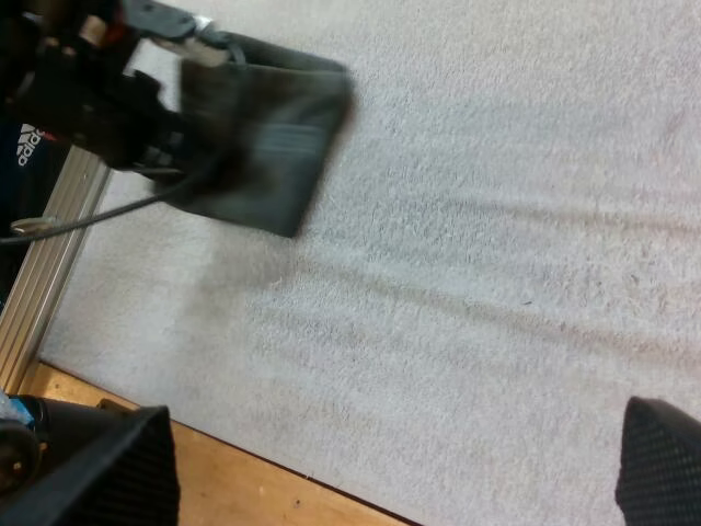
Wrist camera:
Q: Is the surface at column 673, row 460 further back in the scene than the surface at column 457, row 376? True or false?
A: False.
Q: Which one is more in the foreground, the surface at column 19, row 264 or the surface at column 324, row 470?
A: The surface at column 324, row 470.
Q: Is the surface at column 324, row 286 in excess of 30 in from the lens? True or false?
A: False.
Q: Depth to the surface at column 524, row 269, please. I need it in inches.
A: 16.7 in.
